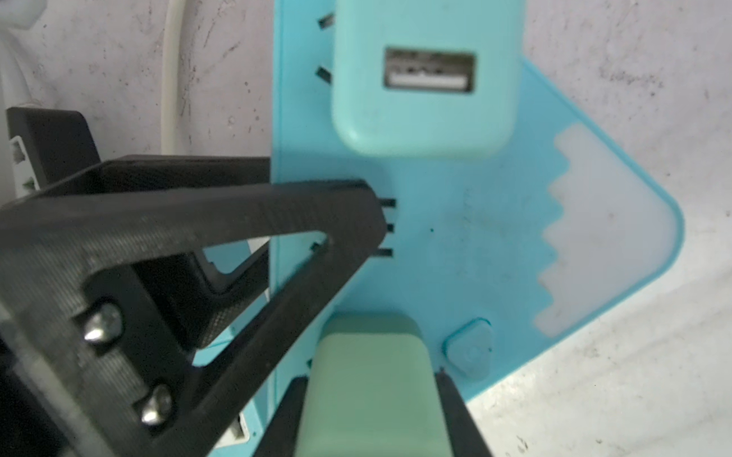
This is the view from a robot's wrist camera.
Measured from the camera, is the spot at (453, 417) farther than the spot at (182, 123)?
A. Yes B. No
B.
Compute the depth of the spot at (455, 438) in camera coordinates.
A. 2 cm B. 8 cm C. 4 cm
B.
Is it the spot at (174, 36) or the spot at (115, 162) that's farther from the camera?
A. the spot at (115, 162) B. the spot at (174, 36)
B.
